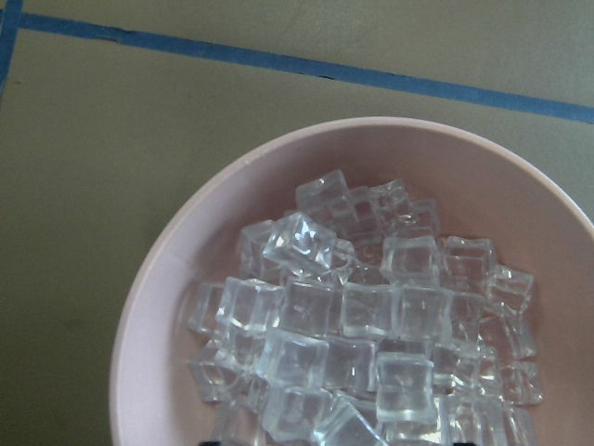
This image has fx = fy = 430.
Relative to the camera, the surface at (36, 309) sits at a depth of 246 mm.
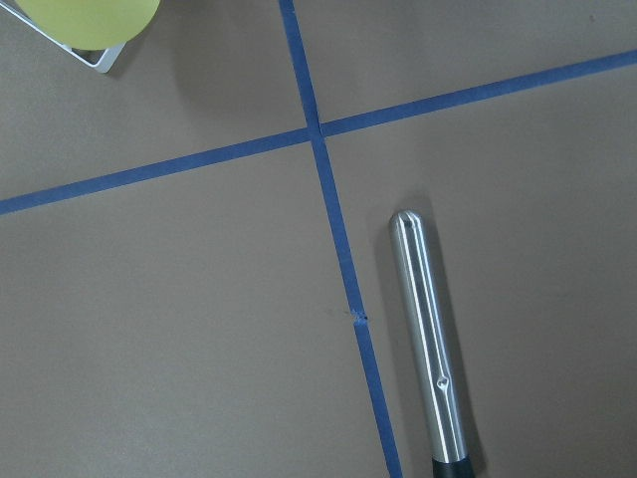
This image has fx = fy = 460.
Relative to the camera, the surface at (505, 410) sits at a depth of 337 mm.
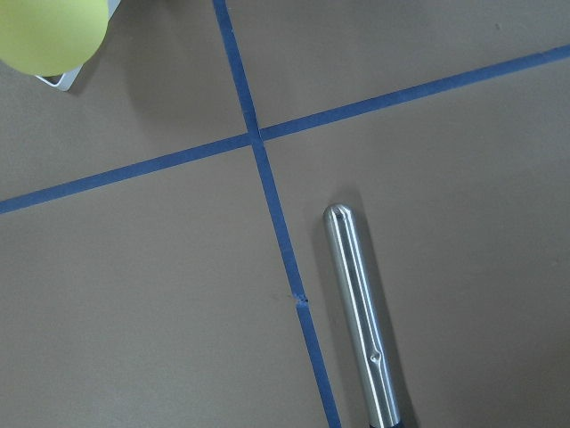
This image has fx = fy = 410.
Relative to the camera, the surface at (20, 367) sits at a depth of 340 mm.
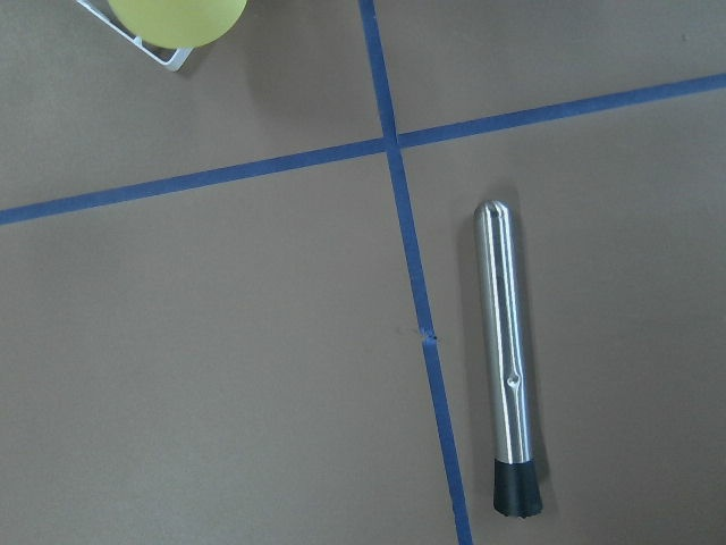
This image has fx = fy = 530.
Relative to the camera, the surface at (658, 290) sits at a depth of 363 mm.
